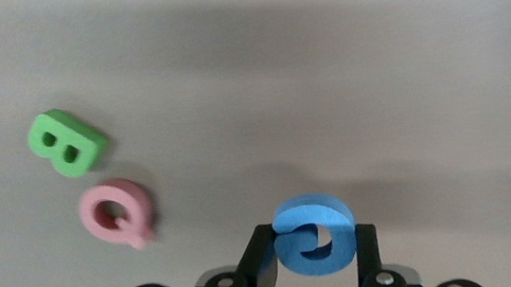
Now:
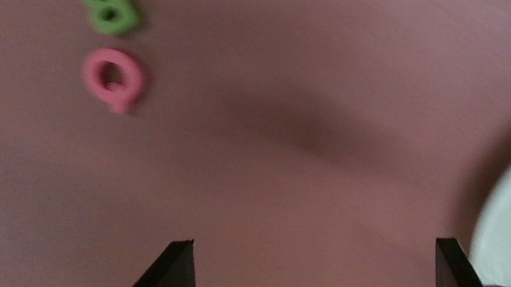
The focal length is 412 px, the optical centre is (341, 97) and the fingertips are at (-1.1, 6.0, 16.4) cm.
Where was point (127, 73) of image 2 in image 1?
[126, 204]
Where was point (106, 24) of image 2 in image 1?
[75, 165]
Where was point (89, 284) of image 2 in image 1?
out of view
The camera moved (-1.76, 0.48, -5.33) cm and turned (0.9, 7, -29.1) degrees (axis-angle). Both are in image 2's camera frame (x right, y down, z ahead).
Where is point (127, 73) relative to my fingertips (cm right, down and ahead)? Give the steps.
Match in image 1: (126, 204)
Lens distortion: small
Without the rotation = (126, 204) rotated by (-0.9, -7, 29.1) degrees = (29, 78)
Parallax in x = 29 − 127 = -98 px
Pixels from centre = 29 − 341 = -312 px
Depth = (focal length × move right − pixels from centre × move ahead) / parallax = (412 × (-1.76) − (-312) × (-5.33)) / (-98) = (-725.12 − 1662.96) / (-98) = -2388.08 / (-98) = 24.4 cm
Right of the camera = (x − centre x) × depth / focal length = (127 − 341) × 24.4 / 412 = -12.7 cm
Down from the camera = (y − centre y) × depth / focal length = (73 − 97) × 24.4 / 412 = -1.4 cm
Offset = (right, down, depth) − fingertips = (-12.7, -1.4, 24.4) − (-1.1, 6.0, 16.4) = (-11.6, -7.4, 8.0) cm
Between the fingers? no
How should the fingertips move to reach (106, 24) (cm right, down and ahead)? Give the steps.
Match in image 1: (75, 165)
Lens distortion: small
Without the rotation = (75, 165) rotated by (-0.9, -7, 29.1) degrees = (-2, 13)
Parallax in x = -2 − 106 = -108 px
Pixels from centre = -2 − 341 = -343 px
Depth = (focal length × move right − pixels from centre × move ahead) / parallax = (412 × (-1.76) − (-343) × (-5.33)) / (-108) = (-725.12 − 1828.19) / (-108) = -2553.31 / (-108) = 23.6 cm
Right of the camera ≈ -13.6 cm
Down from the camera ≈ -4.2 cm
Offset = (right, down, depth) − fingertips = (-13.6, -4.2, 23.6) − (-1.1, 6.0, 16.4) = (-12.5, -10.2, 7.2) cm
Between the fingers? no
